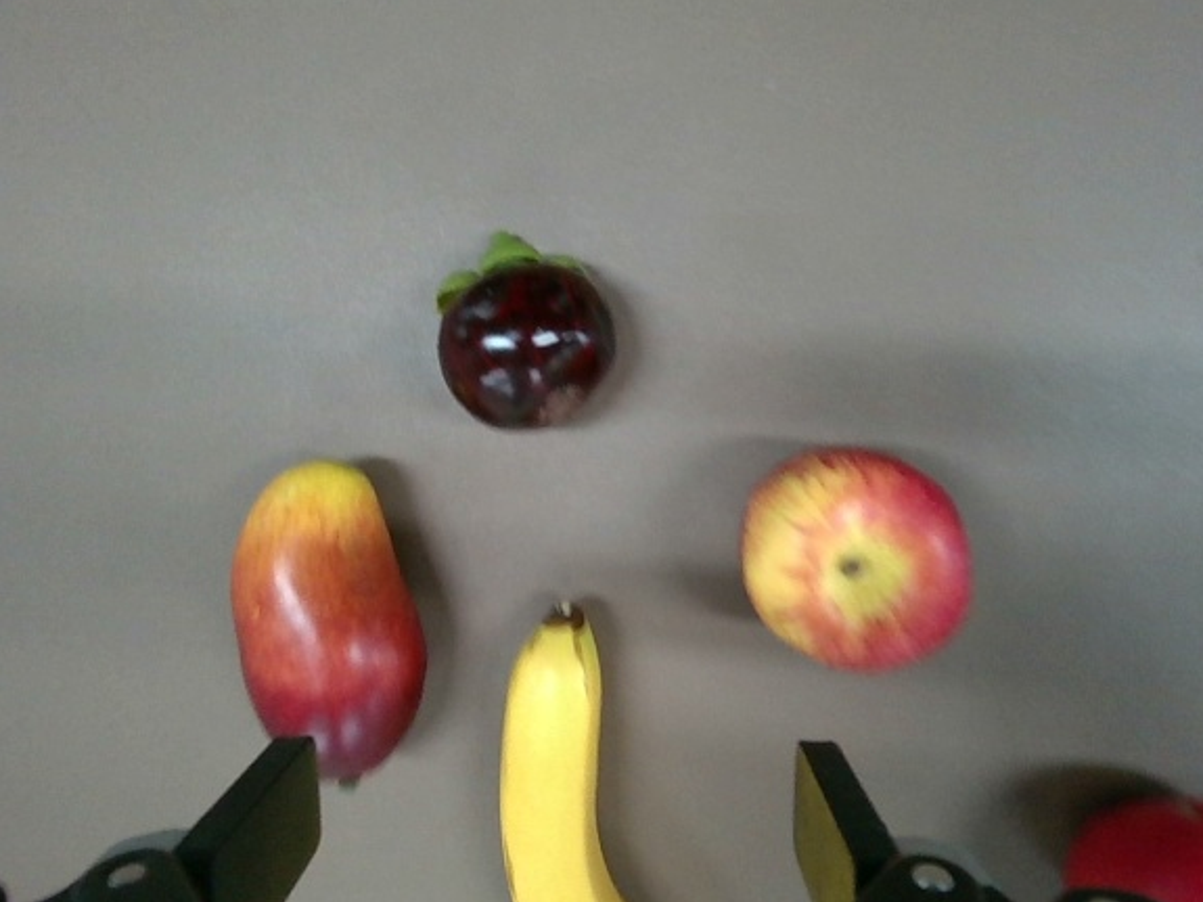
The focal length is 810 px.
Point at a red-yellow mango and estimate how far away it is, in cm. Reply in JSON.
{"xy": [325, 618], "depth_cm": 28.1}
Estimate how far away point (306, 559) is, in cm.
28.2
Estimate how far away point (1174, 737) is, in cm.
30.0
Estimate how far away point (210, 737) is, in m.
0.353
